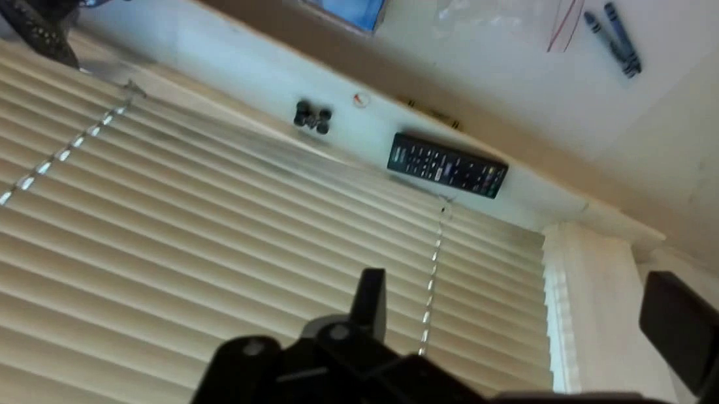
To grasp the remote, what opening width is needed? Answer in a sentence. I'd put it at 4.2 cm.
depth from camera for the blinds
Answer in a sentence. I'd say 39.9 cm.
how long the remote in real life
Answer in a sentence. It's about 13.0 cm long.
